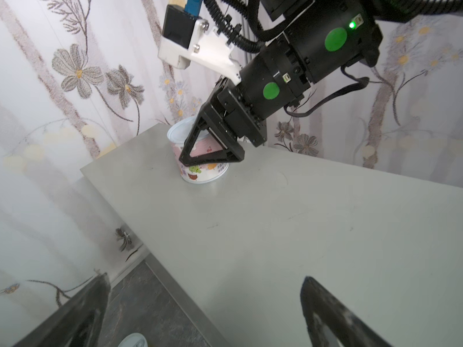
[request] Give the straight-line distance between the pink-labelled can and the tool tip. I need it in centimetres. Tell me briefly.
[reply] The gap from the gripper tips to the pink-labelled can is around 17 centimeters.
